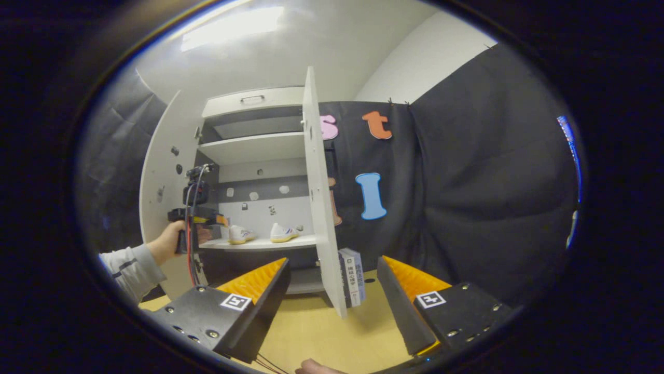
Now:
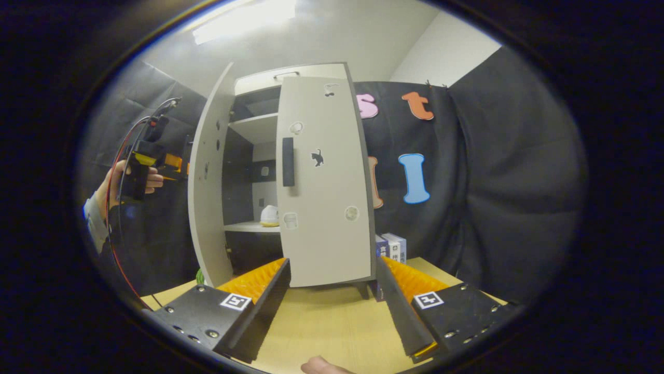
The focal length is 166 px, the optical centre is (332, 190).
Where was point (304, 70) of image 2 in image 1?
[269, 94]
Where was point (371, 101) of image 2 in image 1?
[332, 122]
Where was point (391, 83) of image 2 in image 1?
[354, 102]
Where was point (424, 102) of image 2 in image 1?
[384, 121]
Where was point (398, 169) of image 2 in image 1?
[355, 188]
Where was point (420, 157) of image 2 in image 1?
[376, 175]
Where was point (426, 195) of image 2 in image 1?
[383, 211]
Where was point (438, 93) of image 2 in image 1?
[398, 110]
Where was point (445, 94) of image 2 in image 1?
[406, 111]
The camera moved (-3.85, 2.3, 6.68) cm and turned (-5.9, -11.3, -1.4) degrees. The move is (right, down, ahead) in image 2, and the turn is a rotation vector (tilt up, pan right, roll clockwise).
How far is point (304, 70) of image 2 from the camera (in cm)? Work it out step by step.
Match in image 1: (269, 94)
Lens distortion: too large to triangulate
Estimated depth ≈ 56.4 cm
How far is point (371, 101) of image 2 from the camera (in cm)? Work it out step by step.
Match in image 1: (332, 122)
Lens distortion: too large to triangulate
Estimated depth ≈ 94.8 cm
